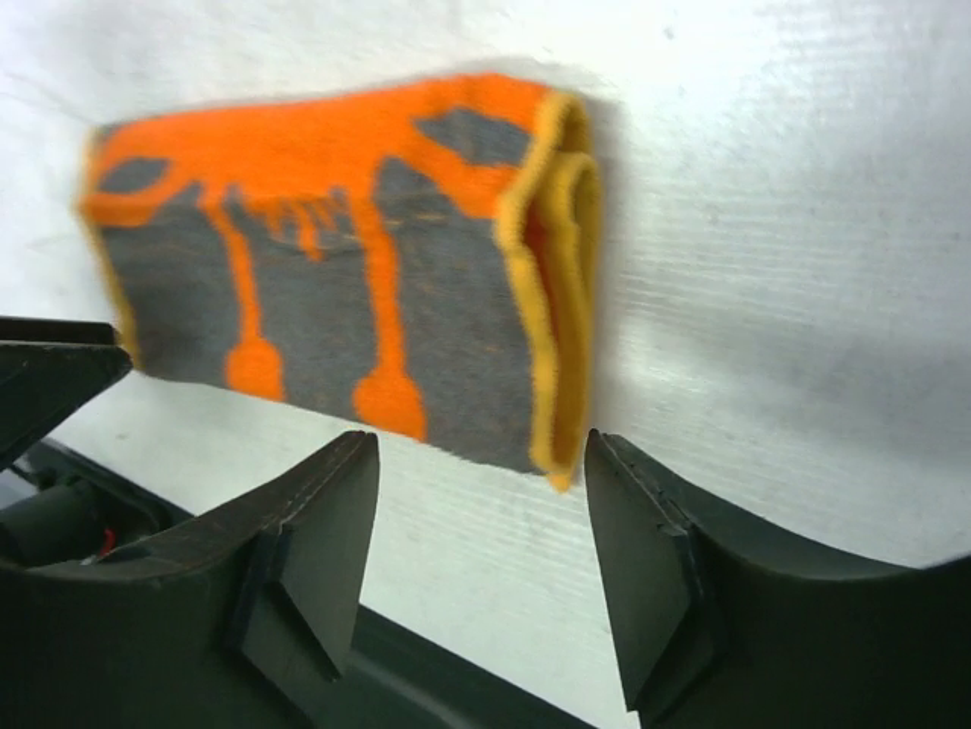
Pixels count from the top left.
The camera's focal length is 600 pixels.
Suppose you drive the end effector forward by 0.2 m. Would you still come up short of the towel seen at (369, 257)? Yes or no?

No

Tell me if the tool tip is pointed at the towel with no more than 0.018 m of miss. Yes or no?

No

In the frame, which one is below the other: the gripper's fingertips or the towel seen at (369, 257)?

The gripper's fingertips

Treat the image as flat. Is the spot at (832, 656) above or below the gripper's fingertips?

Below

